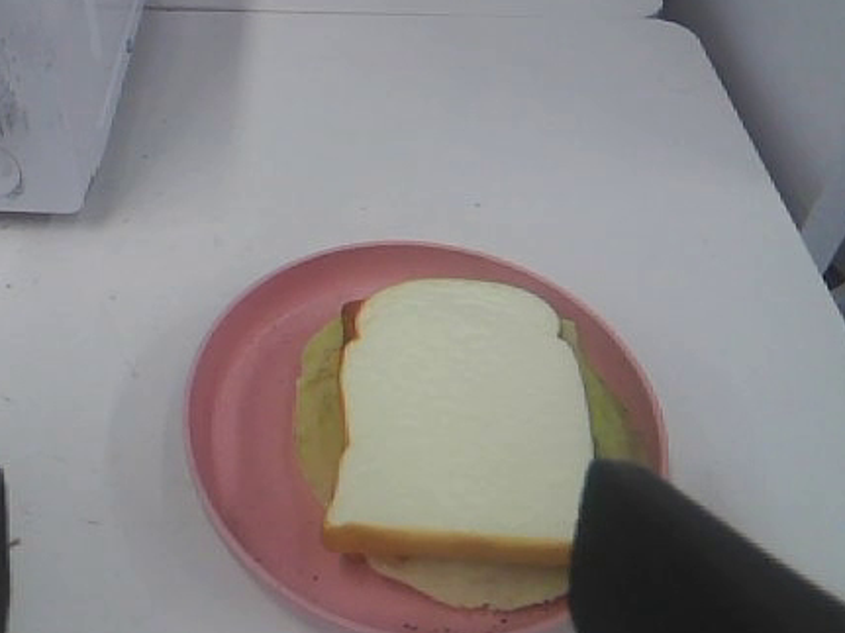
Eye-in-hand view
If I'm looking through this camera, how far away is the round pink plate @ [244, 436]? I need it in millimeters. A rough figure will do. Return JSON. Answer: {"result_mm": 446}
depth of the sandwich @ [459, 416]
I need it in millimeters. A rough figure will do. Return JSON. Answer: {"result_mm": 403}
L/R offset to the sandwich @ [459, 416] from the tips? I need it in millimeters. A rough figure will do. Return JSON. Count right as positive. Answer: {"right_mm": 74}
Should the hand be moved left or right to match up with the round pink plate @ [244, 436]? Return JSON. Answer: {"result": "left"}
